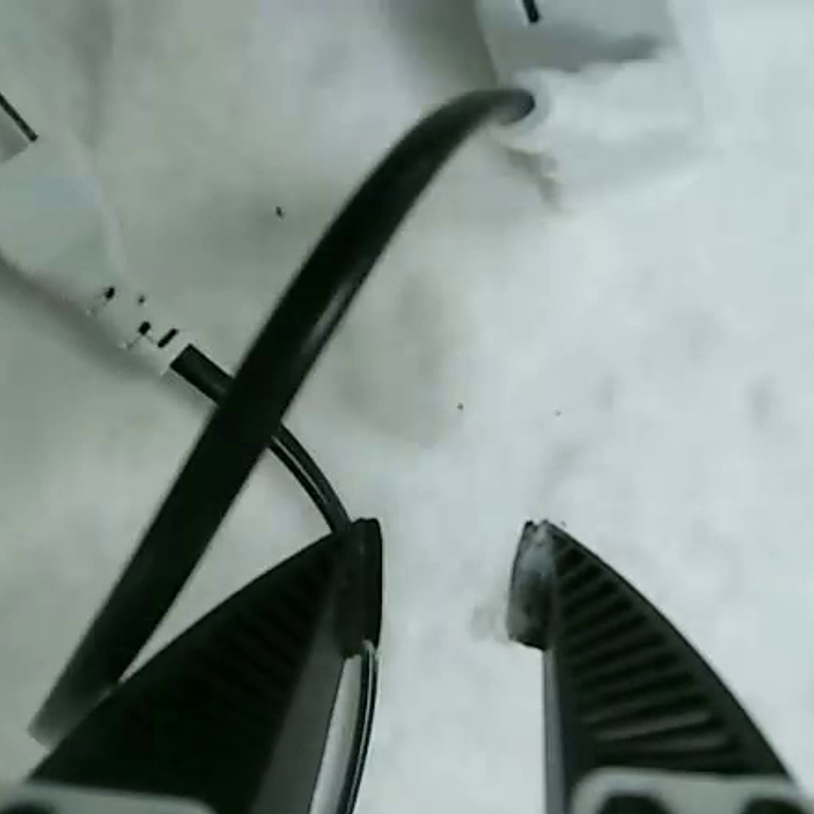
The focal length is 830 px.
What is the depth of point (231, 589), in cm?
15.3
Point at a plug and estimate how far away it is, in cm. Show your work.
Position in the image: (32, 203)
Edges: (23, 273), (93, 178)
Size in pixels = √((93 - 23)² + (273 - 178)²) = 118 px
Physical size ≈ 2.0 cm
Distance = focal length · physical size / size in pixels = 830 · 2.0 / 118 = 14.1 cm
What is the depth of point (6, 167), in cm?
13.8
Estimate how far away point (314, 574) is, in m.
0.121
